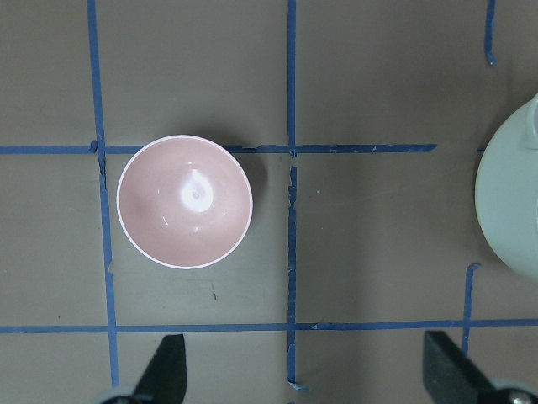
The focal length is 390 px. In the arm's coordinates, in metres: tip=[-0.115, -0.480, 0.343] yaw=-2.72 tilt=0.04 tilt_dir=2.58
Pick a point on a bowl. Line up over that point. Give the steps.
Bowl: pixel (183, 197)
Where the gripper would land: (275, 211)
Error right in the picture ≈ -0.116 m
Error up in the picture ≈ 0.022 m
Picture right, in the arm's axes = (cos(yaw), sin(yaw)) = (cos(-2.72), sin(-2.72)) = (-0.912, -0.409)
Picture up, in the arm's axes = (-sin(yaw), cos(yaw)) = (0.409, -0.912)
Move = error right × picture right + error up × picture up = -0.116 × (-0.912, -0.409) + 0.022 × (0.409, -0.912) = (0.115, 0.027) m
Target = tip + move = (-0.115, -0.480) + (0.115, 0.027) = (0.000, -0.453) m
Length of the move = √(0.115² + 0.027²) = 0.118 m
Lined up to begin with (within 0.02 m)? 0.118 ≥ 0.02, so no
